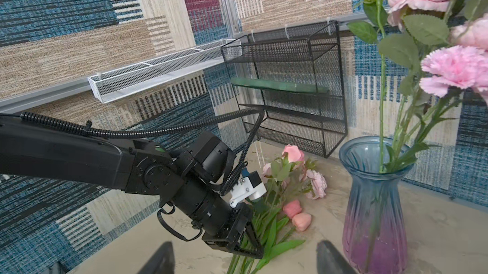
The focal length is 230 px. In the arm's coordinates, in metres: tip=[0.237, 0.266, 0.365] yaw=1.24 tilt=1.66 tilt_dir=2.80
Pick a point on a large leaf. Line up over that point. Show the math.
Large leaf: at (428, 28)
Spot straight below the gripper: below the image
Offset right in the image ~ 0.226 m
Offset up in the image ~ 0.227 m
Image right, in the arm's axes = (cos(yaw), sin(yaw)) = (cos(1.24), sin(1.24)) = (0.325, 0.946)
Image up, in the arm's axes = (-sin(yaw), cos(yaw)) = (-0.946, 0.325)
Move = offset right * image right + offset up * image up = 0.226 * (0.325, 0.946) + 0.227 * (-0.946, 0.325) = (-0.141, 0.288) m
Target = tip + move = (0.237, 0.266) + (-0.141, 0.288) = (0.096, 0.554) m
Distance to move = sqrt((-0.141)**2 + 0.288**2) = 0.321 m
Already lined up (within 0.02 m)? 0.321 >= 0.02, so no
